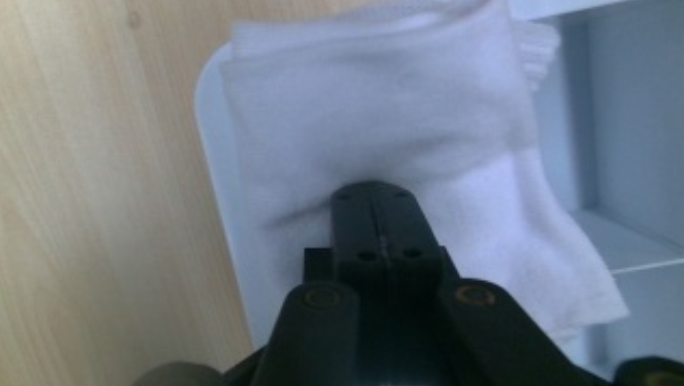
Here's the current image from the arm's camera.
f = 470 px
camera-to-pixel (117, 380) distance	21.7 centimetres
est. distance pixel (447, 309) to pixel (477, 201)	4.8 centimetres
camera range to pixel (447, 309)	6.9 centimetres
pixel (5, 16) depth (from camera)	17.5 centimetres
measured depth of pixel (389, 343)	8.0 centimetres
